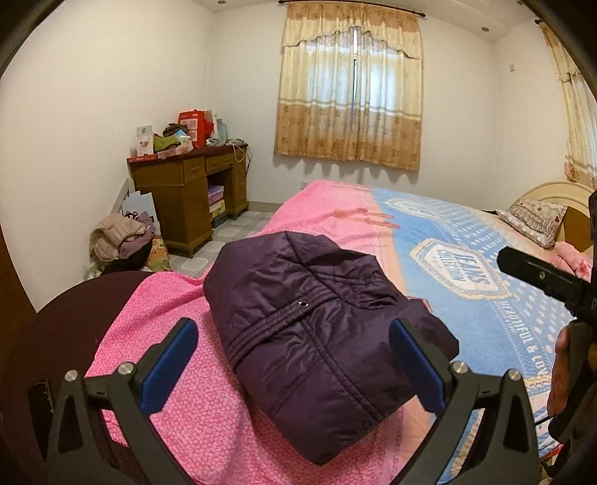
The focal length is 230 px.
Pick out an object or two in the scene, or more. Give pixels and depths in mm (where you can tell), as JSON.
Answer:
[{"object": "wooden desk", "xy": [190, 194], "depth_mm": 1423}, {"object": "dark purple padded jacket", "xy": [317, 325], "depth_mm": 193}, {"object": "bedspread", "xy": [186, 403], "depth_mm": 208}, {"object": "pillow", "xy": [537, 220]}]

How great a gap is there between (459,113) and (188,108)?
2.631 meters

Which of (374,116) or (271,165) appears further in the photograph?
(271,165)

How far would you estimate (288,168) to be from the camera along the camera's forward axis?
216.0 cm

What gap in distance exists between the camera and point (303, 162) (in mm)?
2103

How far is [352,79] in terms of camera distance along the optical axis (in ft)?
5.218

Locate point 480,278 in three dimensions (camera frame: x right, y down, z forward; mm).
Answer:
(527, 61, 478)

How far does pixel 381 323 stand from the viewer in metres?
0.170

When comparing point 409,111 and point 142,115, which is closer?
point 142,115

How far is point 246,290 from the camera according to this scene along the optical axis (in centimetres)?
23.1

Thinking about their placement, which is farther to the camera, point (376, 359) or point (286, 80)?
point (286, 80)

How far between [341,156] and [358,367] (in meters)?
2.097

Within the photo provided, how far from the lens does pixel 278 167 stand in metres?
2.175

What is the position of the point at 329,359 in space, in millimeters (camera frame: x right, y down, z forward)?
(29, 80, 164)

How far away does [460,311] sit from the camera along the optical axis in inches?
14.71

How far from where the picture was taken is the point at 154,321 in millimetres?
307

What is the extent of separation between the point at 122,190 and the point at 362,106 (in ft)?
6.908

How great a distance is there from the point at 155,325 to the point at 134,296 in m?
0.082
